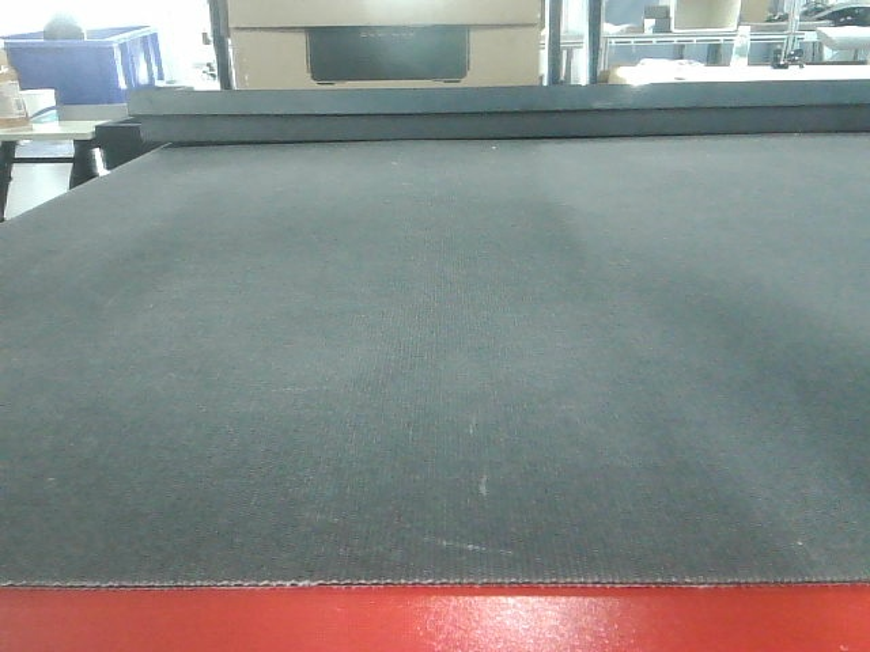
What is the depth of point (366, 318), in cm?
45.4
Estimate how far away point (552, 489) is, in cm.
28.7
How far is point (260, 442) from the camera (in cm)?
32.3
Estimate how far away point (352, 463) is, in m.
0.306
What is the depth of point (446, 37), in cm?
103.6
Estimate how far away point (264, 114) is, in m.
1.062
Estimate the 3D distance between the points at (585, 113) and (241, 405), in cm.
85.0
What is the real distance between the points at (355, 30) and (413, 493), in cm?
92.3
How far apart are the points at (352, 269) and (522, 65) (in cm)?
64.8
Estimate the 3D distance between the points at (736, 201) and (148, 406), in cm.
61.5
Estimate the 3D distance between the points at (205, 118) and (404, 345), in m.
0.824
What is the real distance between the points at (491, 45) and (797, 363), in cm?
80.6
